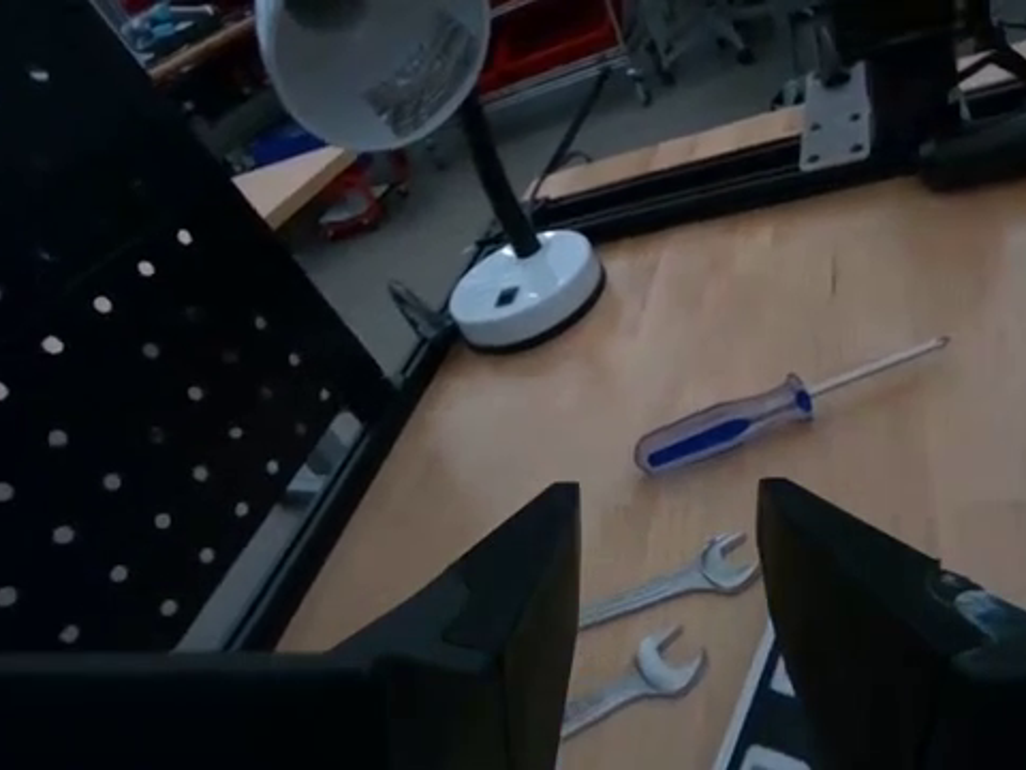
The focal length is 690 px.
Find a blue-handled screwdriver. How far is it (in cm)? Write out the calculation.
Pixel: (736, 420)
Endpoints: (635, 461), (947, 339)
Span in the image = √((947 - 635)² + (461 - 339)²) = 335 px
Actual span ≈ 17.8 cm
Depth = focal length · actual span / span in the image = 690 · 17.8 / 335 = 36.7 cm
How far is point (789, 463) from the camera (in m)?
0.348
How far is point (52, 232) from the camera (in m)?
0.335
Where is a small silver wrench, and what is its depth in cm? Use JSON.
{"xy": [708, 576], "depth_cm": 31.5}
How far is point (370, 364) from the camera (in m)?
0.511
